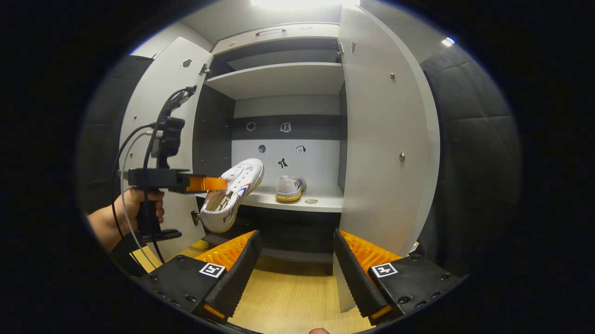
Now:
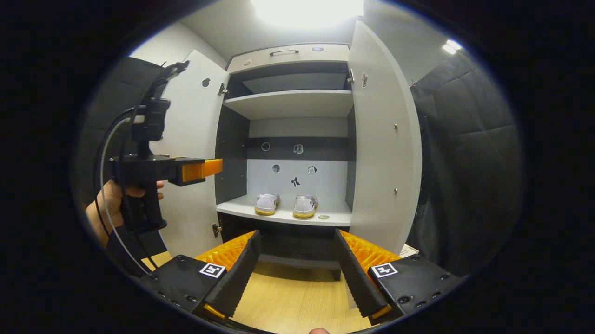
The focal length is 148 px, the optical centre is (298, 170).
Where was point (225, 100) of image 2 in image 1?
[206, 79]
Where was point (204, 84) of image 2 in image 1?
[185, 65]
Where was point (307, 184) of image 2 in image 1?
[295, 165]
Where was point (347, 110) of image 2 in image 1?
[337, 87]
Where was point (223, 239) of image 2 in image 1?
[205, 229]
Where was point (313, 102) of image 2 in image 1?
[299, 76]
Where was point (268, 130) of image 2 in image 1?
[253, 109]
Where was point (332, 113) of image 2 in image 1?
[321, 89]
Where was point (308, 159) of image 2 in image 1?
[297, 139]
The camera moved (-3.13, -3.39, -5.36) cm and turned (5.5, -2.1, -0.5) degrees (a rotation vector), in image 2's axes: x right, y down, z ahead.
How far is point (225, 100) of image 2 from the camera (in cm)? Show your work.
In image 1: (206, 79)
Lens distortion: too large to triangulate
Depth ≈ 46.4 cm
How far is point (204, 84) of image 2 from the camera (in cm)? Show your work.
In image 1: (185, 65)
Lens distortion: too large to triangulate
Depth ≈ 33.7 cm
